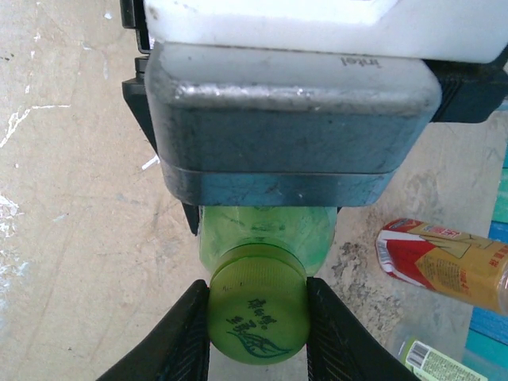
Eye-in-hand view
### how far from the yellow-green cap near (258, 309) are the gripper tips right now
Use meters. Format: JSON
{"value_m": 0.009}

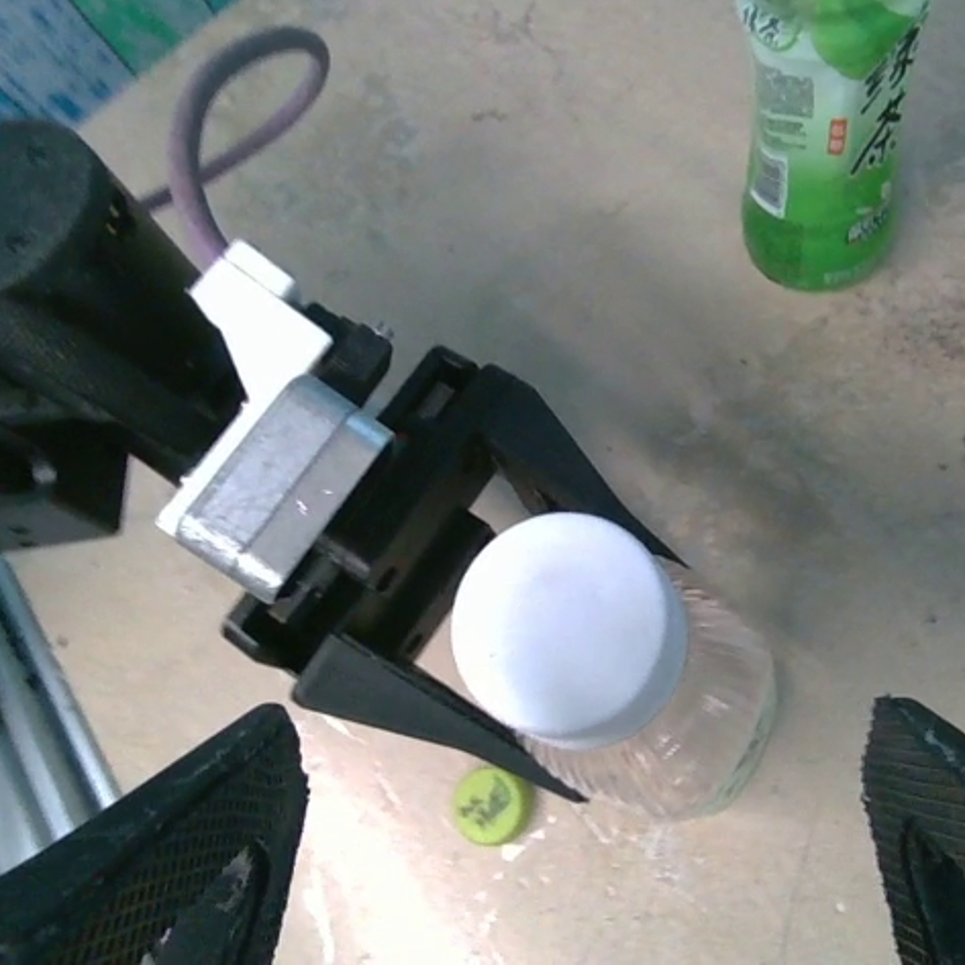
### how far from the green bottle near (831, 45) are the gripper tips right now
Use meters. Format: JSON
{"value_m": 0.242}

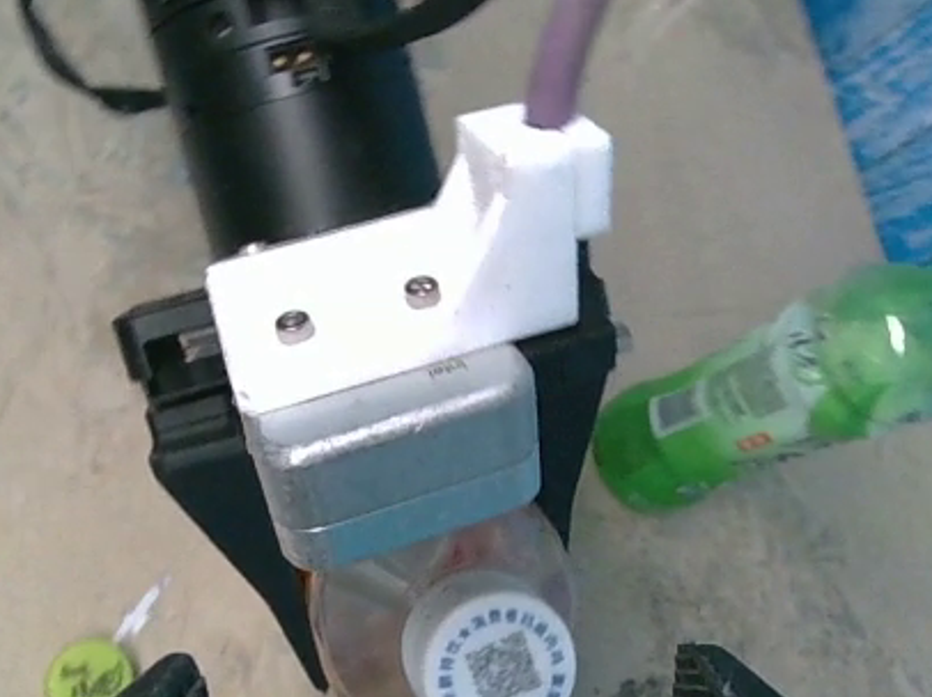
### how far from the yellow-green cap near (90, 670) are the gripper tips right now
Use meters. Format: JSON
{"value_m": 0.271}

